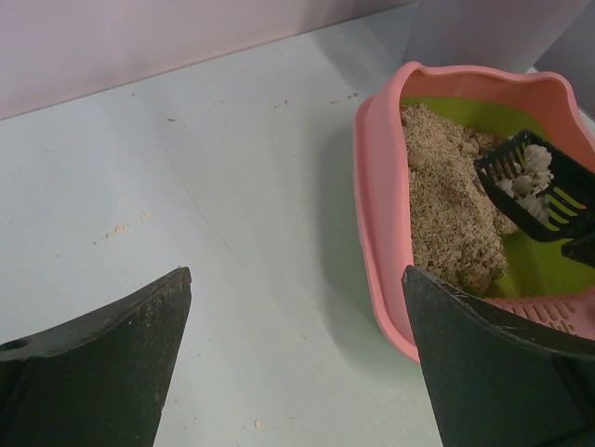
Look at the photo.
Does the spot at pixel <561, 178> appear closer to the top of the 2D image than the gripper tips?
Yes.

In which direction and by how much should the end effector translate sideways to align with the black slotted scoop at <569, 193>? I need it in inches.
Lining my fingers up with the black slotted scoop at <569, 193> takes a sideways move of 10.7 inches to the right.

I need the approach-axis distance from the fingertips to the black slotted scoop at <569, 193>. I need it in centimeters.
To be level with the black slotted scoop at <569, 193>, the gripper must still advance 17.3 centimeters.

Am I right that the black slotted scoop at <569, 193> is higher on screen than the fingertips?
Yes.

